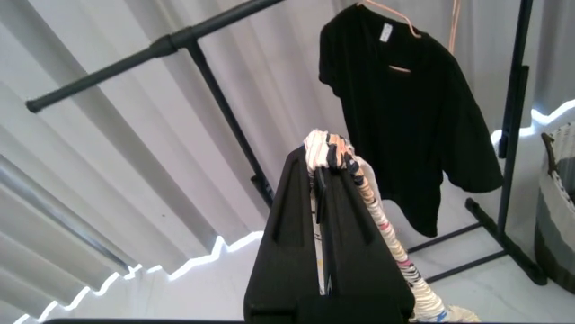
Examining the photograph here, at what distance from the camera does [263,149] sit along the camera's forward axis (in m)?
1.295

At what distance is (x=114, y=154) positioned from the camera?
1111 millimetres

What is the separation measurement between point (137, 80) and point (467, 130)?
0.970 m

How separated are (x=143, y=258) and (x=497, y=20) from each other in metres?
1.921

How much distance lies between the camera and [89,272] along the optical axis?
1.598 metres

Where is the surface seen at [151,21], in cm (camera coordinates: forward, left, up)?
(90.1, 41.3, 44.2)

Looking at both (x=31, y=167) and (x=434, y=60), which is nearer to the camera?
(x=434, y=60)

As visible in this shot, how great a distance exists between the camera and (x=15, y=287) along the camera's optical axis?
1.519 m

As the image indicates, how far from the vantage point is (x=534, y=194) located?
48.34 inches

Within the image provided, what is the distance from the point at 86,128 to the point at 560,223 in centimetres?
151.8

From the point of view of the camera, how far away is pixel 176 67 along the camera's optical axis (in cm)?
99.7

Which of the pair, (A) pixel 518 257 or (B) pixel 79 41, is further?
(A) pixel 518 257

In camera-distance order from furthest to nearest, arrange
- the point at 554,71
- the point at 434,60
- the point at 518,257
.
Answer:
the point at 554,71, the point at 518,257, the point at 434,60

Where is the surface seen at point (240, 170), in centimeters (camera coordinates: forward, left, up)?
(132.7, 19.9, -3.3)

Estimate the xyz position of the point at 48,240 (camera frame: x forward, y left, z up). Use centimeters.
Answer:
(142.1, 115.6, -38.1)

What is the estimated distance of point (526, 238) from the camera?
1124mm

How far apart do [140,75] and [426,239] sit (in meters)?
1.293

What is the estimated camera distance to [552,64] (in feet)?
4.249

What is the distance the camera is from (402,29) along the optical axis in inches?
21.52

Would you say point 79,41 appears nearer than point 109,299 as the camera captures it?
Yes

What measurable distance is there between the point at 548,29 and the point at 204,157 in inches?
59.90

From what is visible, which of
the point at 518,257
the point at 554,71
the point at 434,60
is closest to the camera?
the point at 434,60

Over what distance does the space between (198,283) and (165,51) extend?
4.247 ft
